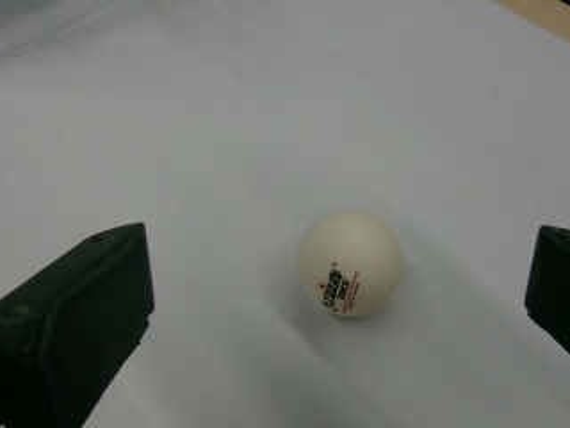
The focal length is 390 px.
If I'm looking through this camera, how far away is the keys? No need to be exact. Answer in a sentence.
I can't find the keys in this picture.

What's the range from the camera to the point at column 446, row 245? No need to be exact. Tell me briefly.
About 17 cm from the camera.

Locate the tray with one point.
I'd need a view that shows the tray, and this one doesn't.

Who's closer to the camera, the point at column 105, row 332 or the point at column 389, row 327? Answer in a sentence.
The point at column 105, row 332 sits closer.

